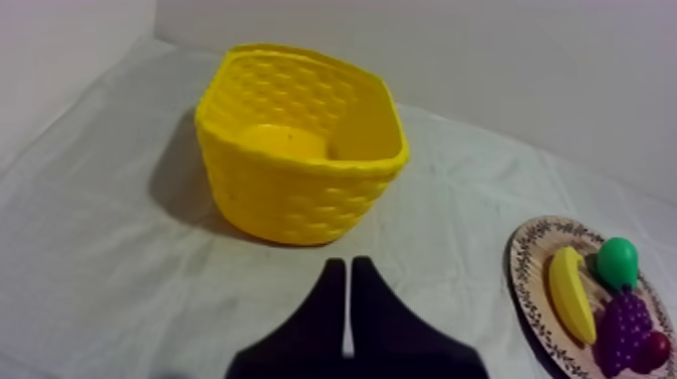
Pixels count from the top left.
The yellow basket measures 0.178 m across.
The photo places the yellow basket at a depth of 0.516 m.
